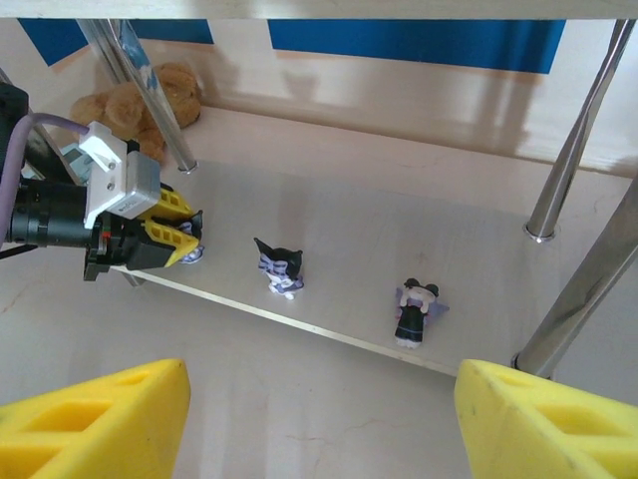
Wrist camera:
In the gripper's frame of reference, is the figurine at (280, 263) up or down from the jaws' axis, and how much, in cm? The gripper's vertical error to the figurine at (280, 263), expressed in its own frame, is 10.9 cm down.
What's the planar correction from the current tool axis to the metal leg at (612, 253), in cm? It's 15.6 cm to the right and 2.8 cm down in the gripper's frame.
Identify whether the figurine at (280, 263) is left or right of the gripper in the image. I'd say left.
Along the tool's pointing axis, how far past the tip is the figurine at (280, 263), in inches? Still 9.5 in.
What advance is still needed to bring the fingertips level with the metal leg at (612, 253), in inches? Close to 4.5 in.
